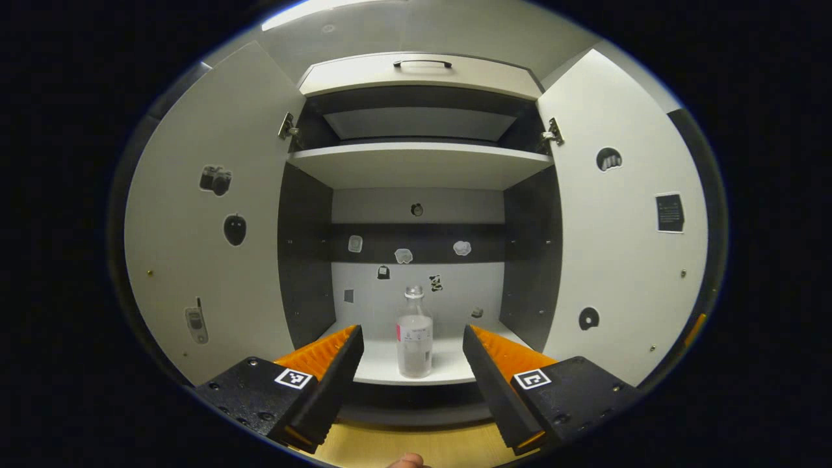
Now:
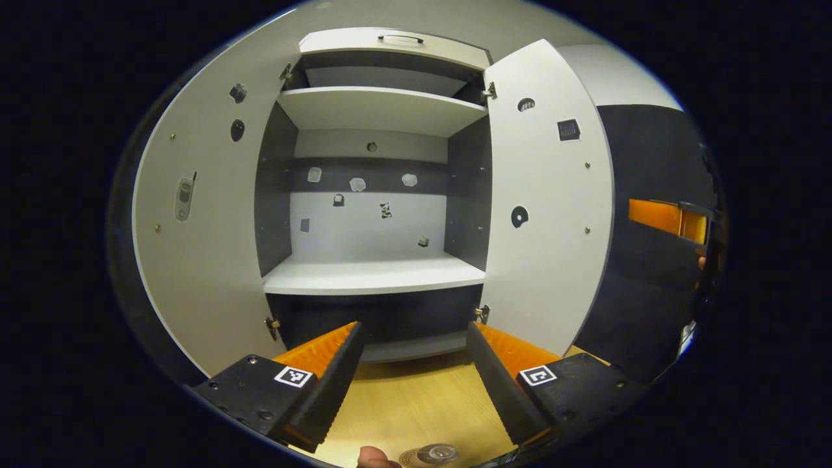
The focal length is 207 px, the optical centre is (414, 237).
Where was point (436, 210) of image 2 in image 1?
[492, 279]
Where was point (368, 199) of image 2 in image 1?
[415, 272]
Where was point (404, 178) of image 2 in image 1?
[456, 246]
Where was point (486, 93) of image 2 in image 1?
[548, 136]
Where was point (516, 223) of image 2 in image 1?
[583, 326]
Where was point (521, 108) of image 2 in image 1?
[602, 164]
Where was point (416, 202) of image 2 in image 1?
[470, 272]
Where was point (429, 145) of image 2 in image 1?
[482, 203]
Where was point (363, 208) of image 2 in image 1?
[411, 281]
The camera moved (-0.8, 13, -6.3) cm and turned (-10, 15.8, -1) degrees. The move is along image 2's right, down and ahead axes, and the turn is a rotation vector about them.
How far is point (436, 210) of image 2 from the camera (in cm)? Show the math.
In image 1: (492, 279)
Lens distortion: too large to triangulate
Depth by eye ~ 63.3 cm
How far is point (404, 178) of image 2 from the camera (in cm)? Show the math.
In image 1: (456, 246)
Lens distortion: too large to triangulate
Depth by eye ~ 59.5 cm
